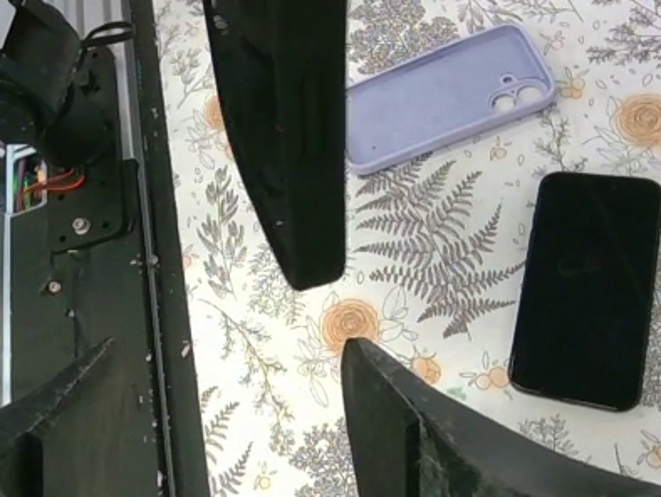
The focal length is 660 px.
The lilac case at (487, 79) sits 47.3cm from the camera.
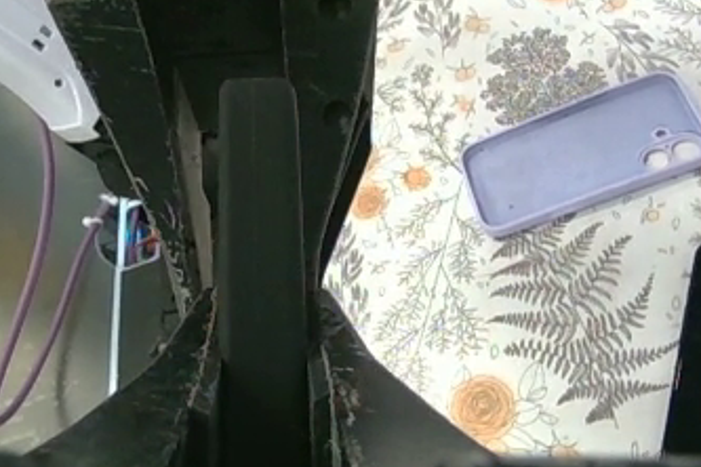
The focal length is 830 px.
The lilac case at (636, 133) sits 53.6cm from the camera.
